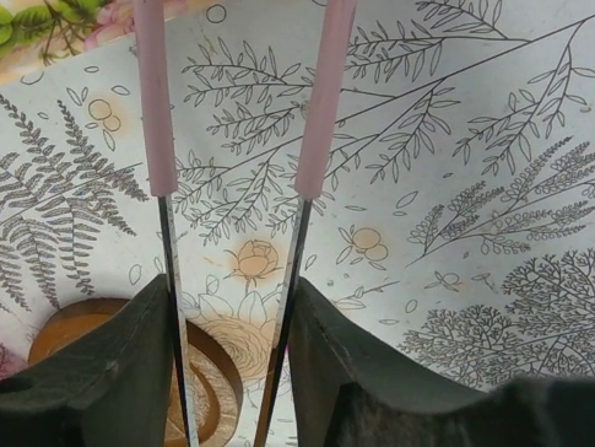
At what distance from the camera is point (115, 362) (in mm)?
81

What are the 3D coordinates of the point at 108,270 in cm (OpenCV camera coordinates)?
(-8.4, 2.1, 22.6)

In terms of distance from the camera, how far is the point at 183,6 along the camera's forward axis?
0.146 metres

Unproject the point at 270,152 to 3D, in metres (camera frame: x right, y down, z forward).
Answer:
(-0.010, -0.025, 0.188)

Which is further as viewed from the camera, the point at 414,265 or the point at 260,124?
the point at 414,265

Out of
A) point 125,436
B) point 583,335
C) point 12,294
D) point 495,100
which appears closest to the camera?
point 125,436

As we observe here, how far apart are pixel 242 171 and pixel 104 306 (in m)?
0.095

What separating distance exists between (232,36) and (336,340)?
4.35 inches

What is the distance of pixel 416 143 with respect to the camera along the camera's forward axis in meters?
0.182

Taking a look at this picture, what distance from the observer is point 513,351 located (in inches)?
9.01

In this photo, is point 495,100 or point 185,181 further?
point 185,181

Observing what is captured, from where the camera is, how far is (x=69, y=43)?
0.511ft

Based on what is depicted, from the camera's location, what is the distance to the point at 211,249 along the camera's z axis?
0.214m

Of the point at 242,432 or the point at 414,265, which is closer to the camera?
the point at 414,265

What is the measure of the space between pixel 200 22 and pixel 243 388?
0.172 metres

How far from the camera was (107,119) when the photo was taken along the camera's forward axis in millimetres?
186

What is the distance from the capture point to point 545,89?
0.553 feet

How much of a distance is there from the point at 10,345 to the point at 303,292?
210 millimetres

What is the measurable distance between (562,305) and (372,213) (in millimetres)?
82

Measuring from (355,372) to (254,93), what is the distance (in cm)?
11.8

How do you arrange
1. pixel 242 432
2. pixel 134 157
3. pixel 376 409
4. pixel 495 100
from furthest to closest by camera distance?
pixel 242 432 > pixel 134 157 > pixel 495 100 > pixel 376 409

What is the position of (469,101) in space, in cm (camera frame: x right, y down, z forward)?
(5.3, -3.8, 17.3)

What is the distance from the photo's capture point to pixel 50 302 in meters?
0.241
